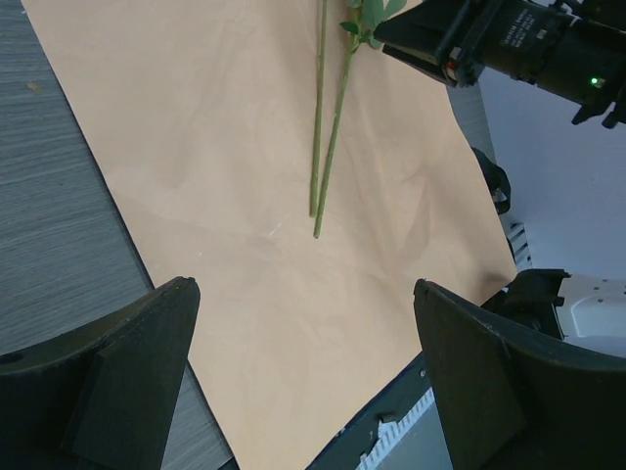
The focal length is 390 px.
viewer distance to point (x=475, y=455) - 0.094 m
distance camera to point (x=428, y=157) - 0.561 m
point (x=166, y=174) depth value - 0.305 m
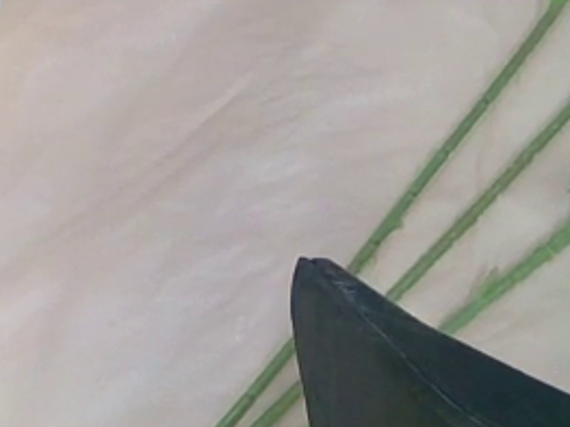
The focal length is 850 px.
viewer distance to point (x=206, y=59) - 0.412 m
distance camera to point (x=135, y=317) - 0.377 m
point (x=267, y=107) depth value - 0.397 m
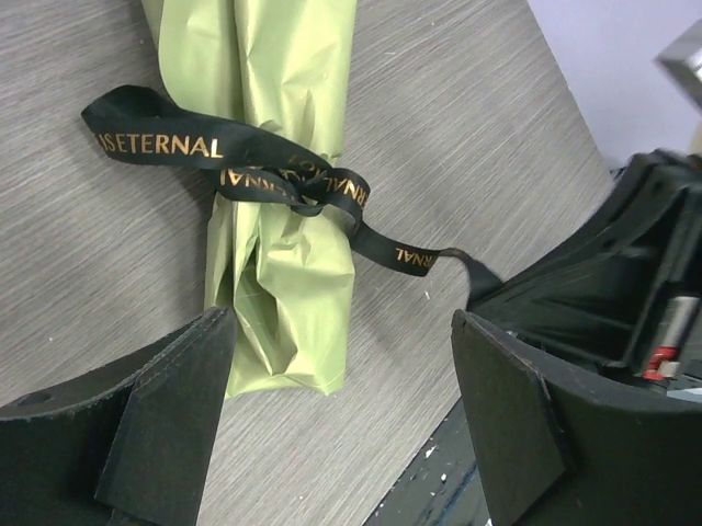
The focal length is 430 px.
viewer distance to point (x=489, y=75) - 0.464 m
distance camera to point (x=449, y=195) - 0.416 m
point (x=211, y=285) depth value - 0.257 m
